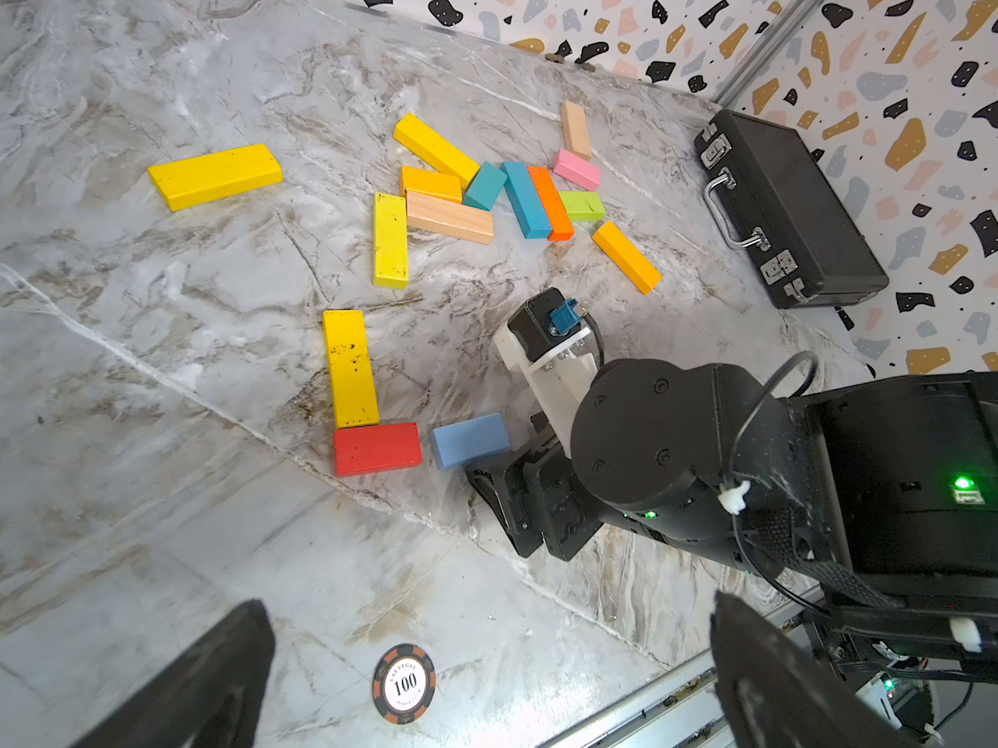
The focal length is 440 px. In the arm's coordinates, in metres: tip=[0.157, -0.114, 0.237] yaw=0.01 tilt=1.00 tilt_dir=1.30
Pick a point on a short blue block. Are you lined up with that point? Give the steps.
Short blue block: pixel (473, 439)
Spot straight below the gripper: (346, 614)
Error right in the picture ≈ 0.078 m
Error up in the picture ≈ 0.113 m
Picture right, in the arm's axes = (cos(yaw), sin(yaw)) = (cos(0.01), sin(0.01)) = (1.000, 0.010)
Picture up, in the arm's axes = (-sin(yaw), cos(yaw)) = (-0.010, 1.000)
Move = error right × picture right + error up × picture up = 0.078 × (1.000, 0.010) + 0.113 × (-0.010, 1.000) = (0.077, 0.114) m
New position = tip + move = (0.157, -0.114) + (0.077, 0.114) = (0.234, 0.000) m
Distance to move = √(0.077² + 0.114²) = 0.138 m
Lined up (within 0.02 m)? 0.138 ≥ 0.02, so no
